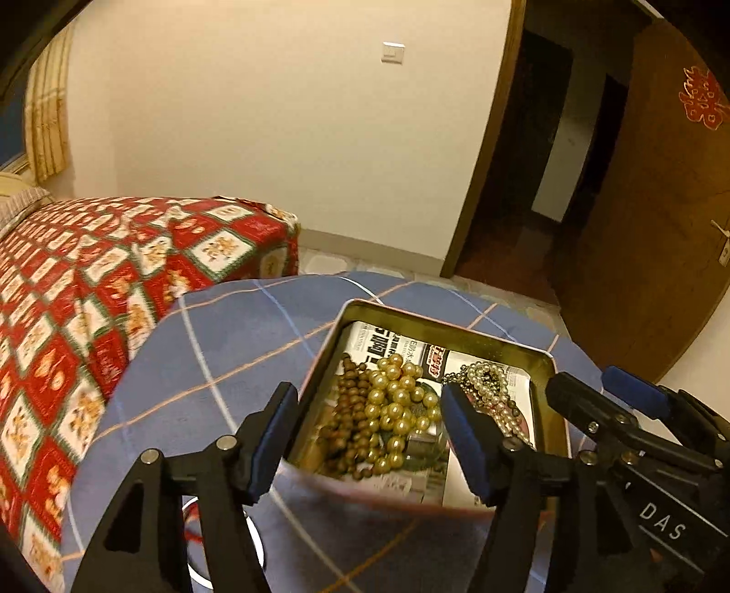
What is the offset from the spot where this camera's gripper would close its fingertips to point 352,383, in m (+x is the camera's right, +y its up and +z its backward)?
(-0.011, -0.015, -0.066)

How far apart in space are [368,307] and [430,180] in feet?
3.597

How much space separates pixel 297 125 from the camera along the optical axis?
40.29 inches

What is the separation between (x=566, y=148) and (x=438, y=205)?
2.166m

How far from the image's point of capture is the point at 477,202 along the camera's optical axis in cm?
114.6

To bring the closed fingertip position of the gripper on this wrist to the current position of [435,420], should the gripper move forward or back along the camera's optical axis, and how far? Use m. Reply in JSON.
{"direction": "forward", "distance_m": 0.052}

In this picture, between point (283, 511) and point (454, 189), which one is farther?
point (454, 189)

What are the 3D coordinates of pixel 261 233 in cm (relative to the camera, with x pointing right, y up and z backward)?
(-16.5, 12.6, -40.3)

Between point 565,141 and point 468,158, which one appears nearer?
point 468,158

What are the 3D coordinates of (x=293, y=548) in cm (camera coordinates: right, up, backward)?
(-4.7, -14.8, -12.6)

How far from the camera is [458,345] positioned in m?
0.242

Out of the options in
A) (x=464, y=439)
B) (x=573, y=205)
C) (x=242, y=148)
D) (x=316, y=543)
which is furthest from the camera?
(x=573, y=205)

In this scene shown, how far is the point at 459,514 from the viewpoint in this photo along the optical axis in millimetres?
124

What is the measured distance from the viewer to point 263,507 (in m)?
0.144

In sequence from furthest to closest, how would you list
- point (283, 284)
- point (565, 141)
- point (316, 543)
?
point (565, 141)
point (283, 284)
point (316, 543)

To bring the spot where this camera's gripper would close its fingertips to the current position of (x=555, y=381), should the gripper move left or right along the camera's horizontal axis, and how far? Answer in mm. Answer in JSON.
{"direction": "right", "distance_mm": 89}

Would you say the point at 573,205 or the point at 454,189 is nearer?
the point at 454,189

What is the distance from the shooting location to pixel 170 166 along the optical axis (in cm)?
118.8

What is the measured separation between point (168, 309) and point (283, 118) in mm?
1166

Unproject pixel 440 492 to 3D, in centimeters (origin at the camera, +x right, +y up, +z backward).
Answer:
(5.2, -12.6, -16.5)

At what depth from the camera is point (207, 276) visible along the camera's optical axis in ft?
0.997

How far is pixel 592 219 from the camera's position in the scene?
1.155 meters

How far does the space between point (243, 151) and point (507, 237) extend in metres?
2.009

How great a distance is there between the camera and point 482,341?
230mm

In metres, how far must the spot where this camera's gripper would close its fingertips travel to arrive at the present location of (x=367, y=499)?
0.068

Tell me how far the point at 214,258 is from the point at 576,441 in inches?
18.45
